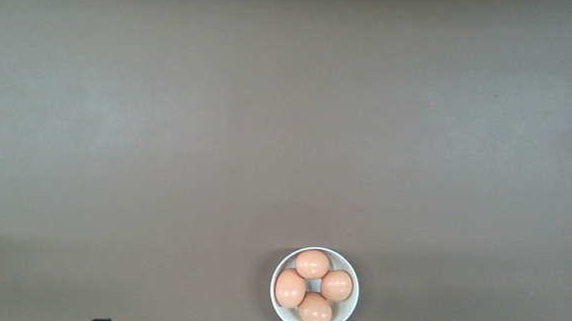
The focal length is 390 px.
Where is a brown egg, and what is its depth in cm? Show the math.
Position in the image: (315, 312)
Opposite edges: (298, 310), (330, 310)
Apparent size = 330 - 298 = 32 px
True size ~ 4.2 cm
Distance = focal length * true size / apparent size = 390 * 4.2 / 32 = 51.2 cm
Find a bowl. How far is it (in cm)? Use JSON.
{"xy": [342, 310], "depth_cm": 52.2}
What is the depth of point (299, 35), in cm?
54.3
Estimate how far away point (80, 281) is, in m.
0.577
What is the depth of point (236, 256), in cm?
56.6
